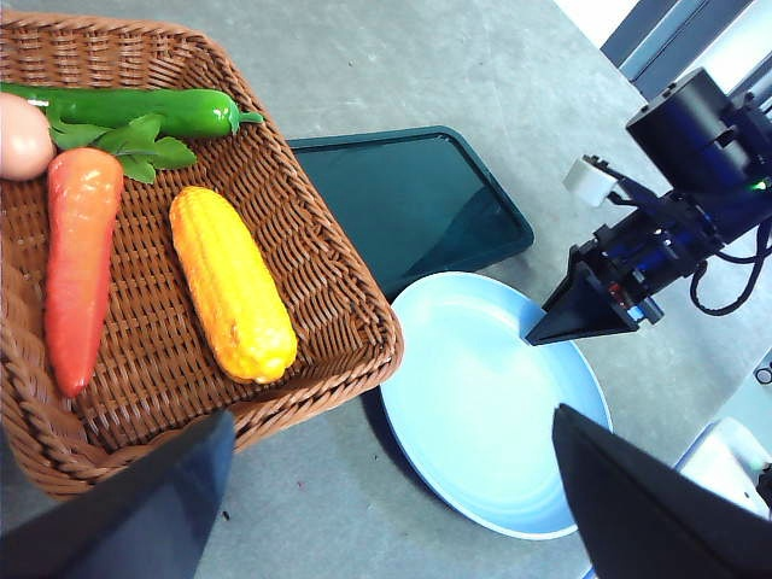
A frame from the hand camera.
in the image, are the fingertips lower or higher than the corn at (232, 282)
lower
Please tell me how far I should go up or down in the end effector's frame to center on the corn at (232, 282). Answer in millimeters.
32 down
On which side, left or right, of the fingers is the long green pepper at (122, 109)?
left
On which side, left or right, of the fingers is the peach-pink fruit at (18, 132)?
left
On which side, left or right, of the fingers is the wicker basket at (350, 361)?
left
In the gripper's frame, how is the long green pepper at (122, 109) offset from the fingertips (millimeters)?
171 left; 57 up; 257 forward
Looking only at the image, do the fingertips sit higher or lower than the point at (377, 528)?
higher
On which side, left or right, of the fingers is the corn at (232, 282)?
left
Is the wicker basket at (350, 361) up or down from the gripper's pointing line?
down
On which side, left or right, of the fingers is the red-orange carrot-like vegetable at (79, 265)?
left
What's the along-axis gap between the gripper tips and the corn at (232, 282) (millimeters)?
181
